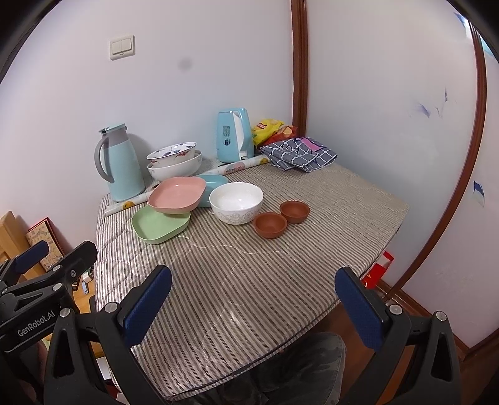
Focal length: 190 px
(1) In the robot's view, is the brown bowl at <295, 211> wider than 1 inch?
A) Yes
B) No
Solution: A)
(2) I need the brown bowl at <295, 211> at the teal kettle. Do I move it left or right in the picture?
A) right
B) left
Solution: B)
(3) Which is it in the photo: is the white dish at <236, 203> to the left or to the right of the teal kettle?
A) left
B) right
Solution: B)
